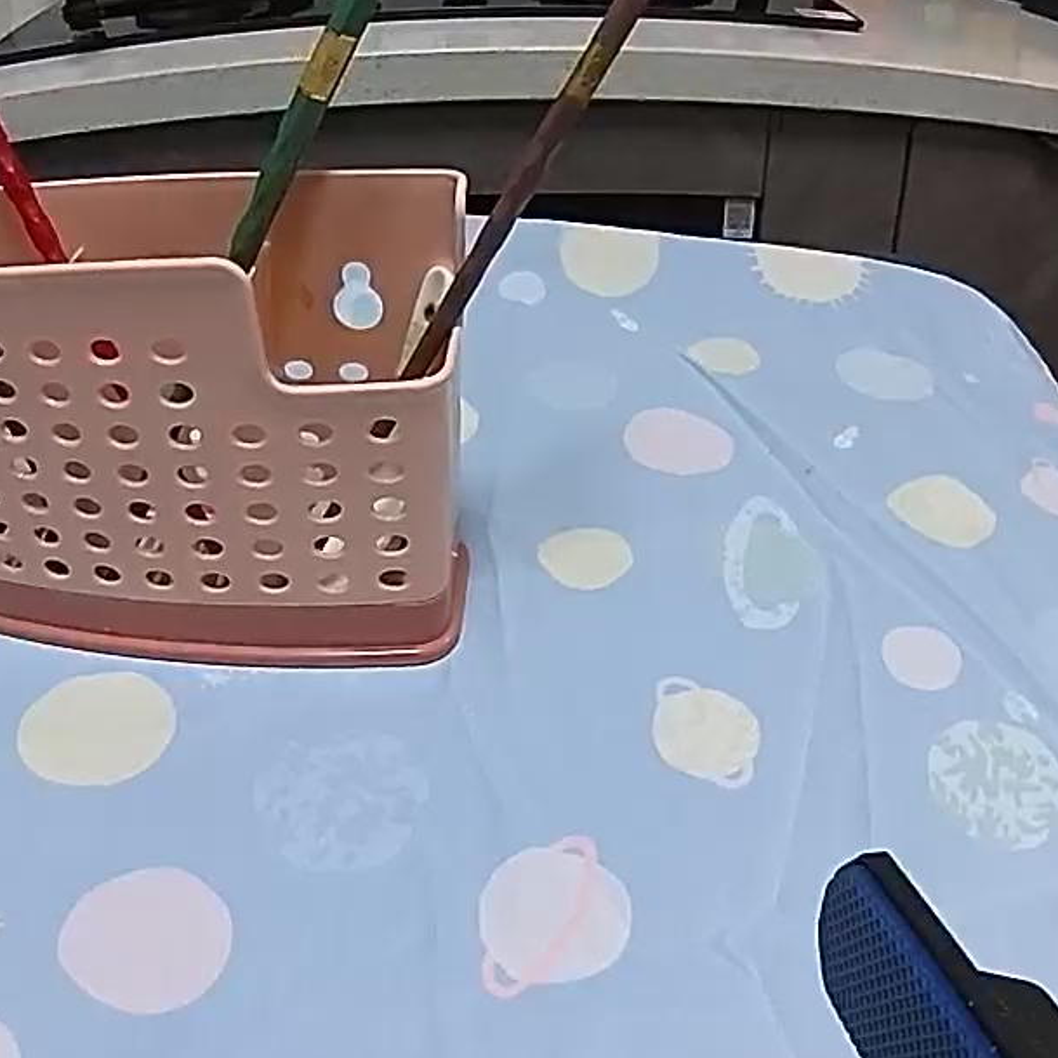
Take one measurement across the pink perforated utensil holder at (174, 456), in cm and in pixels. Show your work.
Physical size ≈ 15.7 cm
Edge pixels: (152, 178), (152, 655)
Apparent size = 655 - 178 = 477 px
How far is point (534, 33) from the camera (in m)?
0.726
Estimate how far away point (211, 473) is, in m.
0.307
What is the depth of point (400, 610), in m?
0.344
